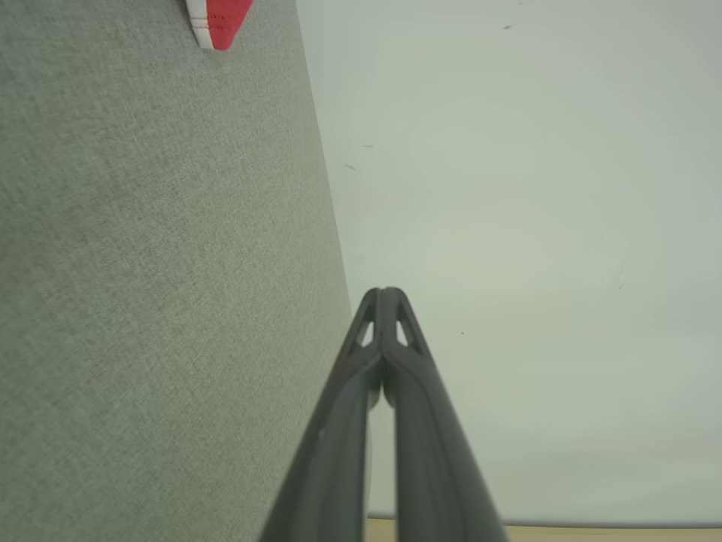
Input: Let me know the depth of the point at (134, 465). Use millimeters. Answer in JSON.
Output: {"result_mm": 164}
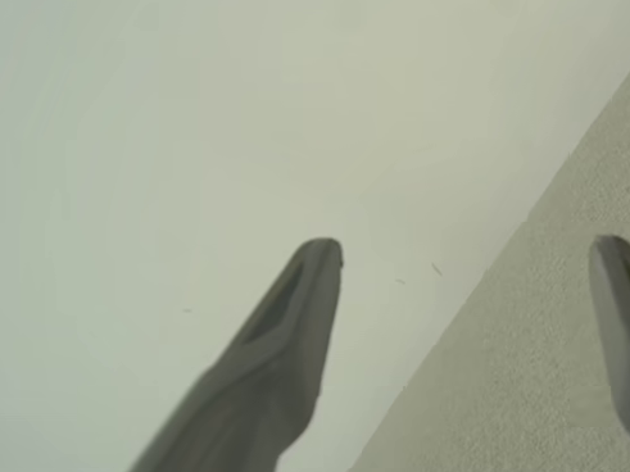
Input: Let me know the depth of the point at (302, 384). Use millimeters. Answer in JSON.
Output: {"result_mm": 93}
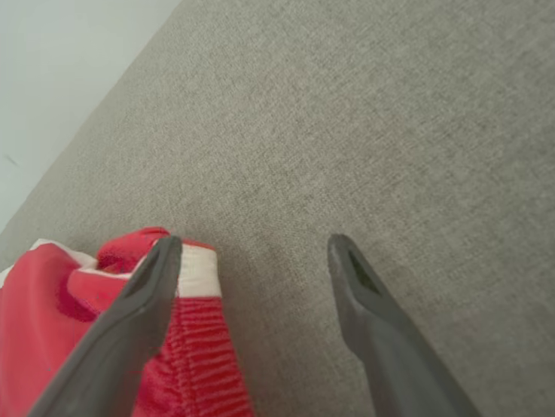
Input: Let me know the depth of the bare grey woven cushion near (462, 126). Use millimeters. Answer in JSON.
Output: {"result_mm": 112}
